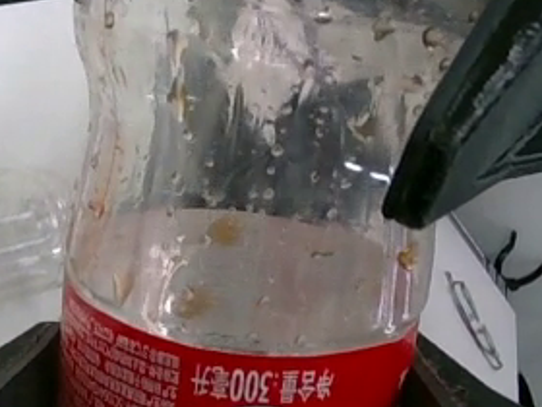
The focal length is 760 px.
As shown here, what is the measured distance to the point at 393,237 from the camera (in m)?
0.11

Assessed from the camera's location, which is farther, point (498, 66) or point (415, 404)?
point (415, 404)

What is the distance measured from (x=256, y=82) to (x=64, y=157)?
1.254 feet

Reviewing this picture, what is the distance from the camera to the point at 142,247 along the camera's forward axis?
0.10m

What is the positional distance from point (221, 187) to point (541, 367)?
1087mm

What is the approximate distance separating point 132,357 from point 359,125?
0.146 feet

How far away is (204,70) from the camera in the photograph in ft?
0.34

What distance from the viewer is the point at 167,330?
101 millimetres

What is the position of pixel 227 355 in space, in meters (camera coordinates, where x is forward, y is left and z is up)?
(0.100, 0.006, -0.020)

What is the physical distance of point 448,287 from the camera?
89.7 centimetres

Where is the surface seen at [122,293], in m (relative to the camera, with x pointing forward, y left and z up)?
(0.105, 0.021, -0.013)

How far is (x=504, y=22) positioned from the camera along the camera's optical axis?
0.314 feet

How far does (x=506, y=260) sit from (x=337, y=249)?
3.114 feet

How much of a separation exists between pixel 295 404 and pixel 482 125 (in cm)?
4.4

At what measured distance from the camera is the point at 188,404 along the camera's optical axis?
4.03 inches

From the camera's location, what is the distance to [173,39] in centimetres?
10.3

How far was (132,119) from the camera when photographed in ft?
0.35

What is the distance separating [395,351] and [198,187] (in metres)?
0.04

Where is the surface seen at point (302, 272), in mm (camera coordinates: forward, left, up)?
(103, -4, -9)
